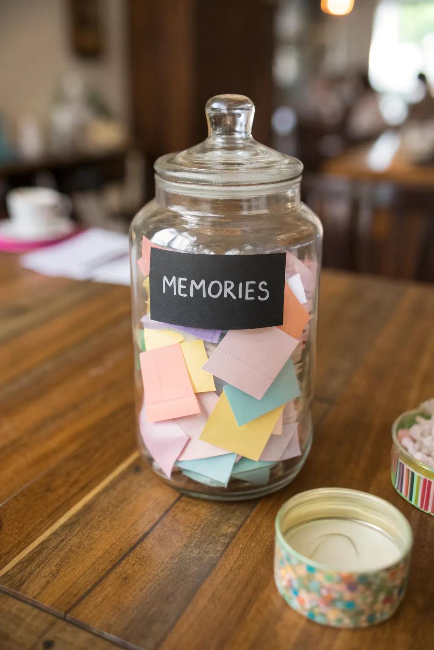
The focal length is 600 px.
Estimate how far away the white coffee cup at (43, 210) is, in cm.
151.1
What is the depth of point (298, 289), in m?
0.516
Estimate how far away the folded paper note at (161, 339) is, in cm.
52.1
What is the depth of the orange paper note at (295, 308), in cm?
51.1
